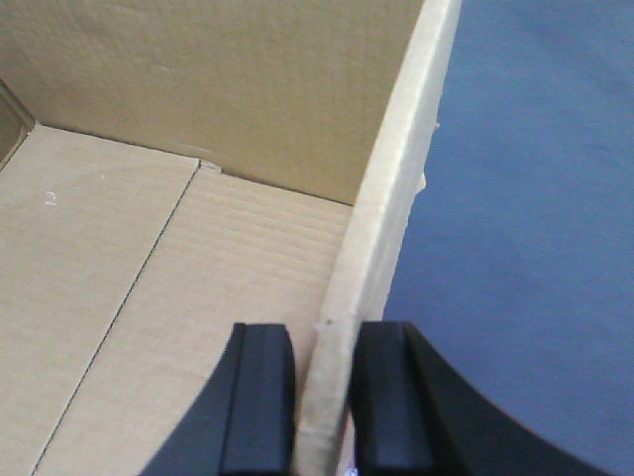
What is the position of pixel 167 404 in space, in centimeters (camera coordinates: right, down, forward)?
(-8.3, 10.1, 27.4)

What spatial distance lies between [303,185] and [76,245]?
0.516 ft

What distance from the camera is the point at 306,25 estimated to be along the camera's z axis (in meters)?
0.232

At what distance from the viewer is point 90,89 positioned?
12.71 inches

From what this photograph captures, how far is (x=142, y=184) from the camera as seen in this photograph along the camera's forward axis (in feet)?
1.155

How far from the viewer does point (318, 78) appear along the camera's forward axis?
0.260 metres

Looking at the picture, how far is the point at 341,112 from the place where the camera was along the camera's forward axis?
0.275 meters

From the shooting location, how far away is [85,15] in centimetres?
26.9

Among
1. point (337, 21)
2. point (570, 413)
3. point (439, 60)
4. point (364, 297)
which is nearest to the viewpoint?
point (364, 297)

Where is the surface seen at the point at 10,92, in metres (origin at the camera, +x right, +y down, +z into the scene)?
(-0.217, -0.092, 0.350)

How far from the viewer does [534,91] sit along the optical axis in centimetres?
66.0

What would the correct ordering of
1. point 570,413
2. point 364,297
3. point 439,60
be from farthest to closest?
1. point 570,413
2. point 439,60
3. point 364,297

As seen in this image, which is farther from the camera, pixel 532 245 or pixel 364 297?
pixel 532 245

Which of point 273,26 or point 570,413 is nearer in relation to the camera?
point 273,26

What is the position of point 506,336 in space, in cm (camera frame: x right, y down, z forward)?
(17.8, 10.8, 46.1)

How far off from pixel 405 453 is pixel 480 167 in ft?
1.808

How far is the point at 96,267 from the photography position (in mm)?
321

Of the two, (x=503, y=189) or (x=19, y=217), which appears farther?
(x=503, y=189)

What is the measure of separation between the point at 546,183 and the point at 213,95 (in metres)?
0.429

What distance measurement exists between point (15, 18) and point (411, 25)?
0.757ft

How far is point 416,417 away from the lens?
83 mm

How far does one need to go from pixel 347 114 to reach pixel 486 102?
0.443 m
